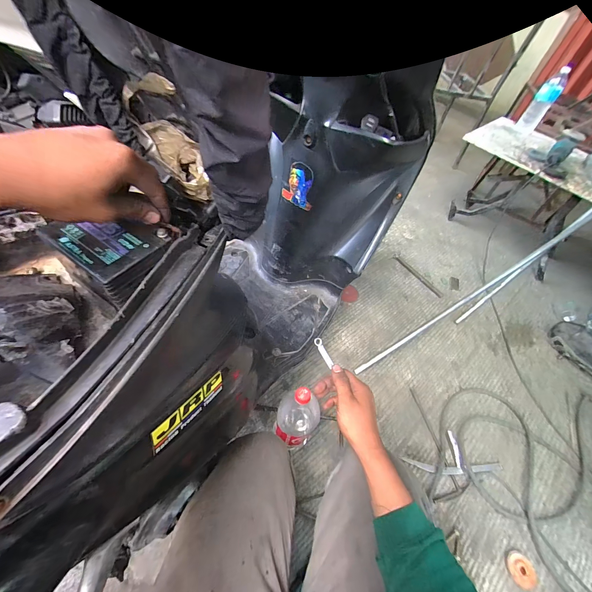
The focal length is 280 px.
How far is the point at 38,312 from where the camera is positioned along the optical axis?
0.285 meters

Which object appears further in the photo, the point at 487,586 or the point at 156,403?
the point at 487,586

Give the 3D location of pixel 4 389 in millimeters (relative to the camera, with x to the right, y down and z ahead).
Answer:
(-266, 86, 256)

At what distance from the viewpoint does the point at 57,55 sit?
0.306 m

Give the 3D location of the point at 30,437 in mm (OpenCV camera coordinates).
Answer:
(-182, 97, 192)

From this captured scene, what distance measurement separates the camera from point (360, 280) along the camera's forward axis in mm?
1234

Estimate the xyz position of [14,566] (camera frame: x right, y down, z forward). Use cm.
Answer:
(-19.0, 18.2, 18.9)

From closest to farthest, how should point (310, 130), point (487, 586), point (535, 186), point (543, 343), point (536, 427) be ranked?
point (310, 130)
point (487, 586)
point (536, 427)
point (543, 343)
point (535, 186)

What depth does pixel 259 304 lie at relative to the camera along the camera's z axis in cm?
76.8

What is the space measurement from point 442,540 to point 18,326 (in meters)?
0.543

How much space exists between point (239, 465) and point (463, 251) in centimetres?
145.8

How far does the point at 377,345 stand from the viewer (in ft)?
3.468

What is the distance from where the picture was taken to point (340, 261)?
29.61 inches

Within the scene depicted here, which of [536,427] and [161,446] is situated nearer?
[161,446]

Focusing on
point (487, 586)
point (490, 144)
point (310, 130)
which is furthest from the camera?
point (490, 144)

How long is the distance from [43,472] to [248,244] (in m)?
0.768

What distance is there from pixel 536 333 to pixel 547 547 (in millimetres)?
751

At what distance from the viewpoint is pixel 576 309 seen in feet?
4.196

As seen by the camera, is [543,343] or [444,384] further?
[543,343]

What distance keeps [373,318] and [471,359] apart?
394 millimetres

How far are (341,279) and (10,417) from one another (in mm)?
705

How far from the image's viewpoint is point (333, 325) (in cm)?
107.8

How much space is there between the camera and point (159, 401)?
286mm
